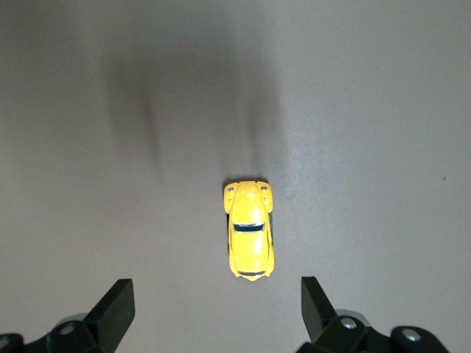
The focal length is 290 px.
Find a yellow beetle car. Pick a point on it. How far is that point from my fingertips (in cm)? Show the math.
Where the fingertips would meet: pixel (218, 281), depth ≈ 16.4 cm
Yellow beetle car: pixel (247, 198), depth ≈ 24.7 cm
Ahead = object depth − fingertip depth = 24.7 − 16.4 = 8.3 cm
Right of the fingertips ≈ 2.0 cm
Down from the fingertips ≈ -4.1 cm
Straight-line distance = √(ahead² + right² + down²) = √(8.3² + 2.0² + (-4.1)²) = 9.5 cm
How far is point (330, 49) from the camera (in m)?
0.24
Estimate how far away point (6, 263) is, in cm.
31.6
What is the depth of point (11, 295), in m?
0.33
